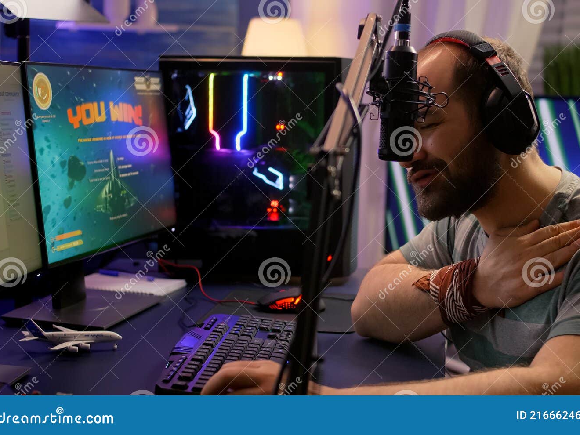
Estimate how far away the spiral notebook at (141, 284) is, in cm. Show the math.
Opposite edges: (85, 276), (184, 287)
True size ≈ 25.9 cm
Size in the image = √((184 − 85)² + (287 − 276)²) = 100 px
Focal length ≈ 560 px
Depth = focal length × true size / size in the image = 560 × 25.9 / 100 = 145.0 cm
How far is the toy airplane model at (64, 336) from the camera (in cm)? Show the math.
Opposite edges: (22, 332), (117, 345)
True size ≈ 18.7 cm
Size in the image = √((117 − 22)² + (345 − 332)²) = 96 px
Depth = focal length × true size / size in the image = 560 × 18.7 / 96 = 109.1 cm
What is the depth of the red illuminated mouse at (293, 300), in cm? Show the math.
Opposite edges: (256, 303), (322, 300)
True size ≈ 15.6 cm
Size in the image = √((322 − 256)² + (303 − 300)²) = 66 px
Depth = focal length × true size / size in the image = 560 × 15.6 / 66 = 132.4 cm
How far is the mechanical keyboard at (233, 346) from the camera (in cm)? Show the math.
Opposite edges: (157, 380), (295, 326)
True size ≈ 26.8 cm
Size in the image = √((295 − 157)² + (380 − 326)²) = 148 px
Depth = focal length × true size / size in the image = 560 × 26.8 / 148 = 101.4 cm
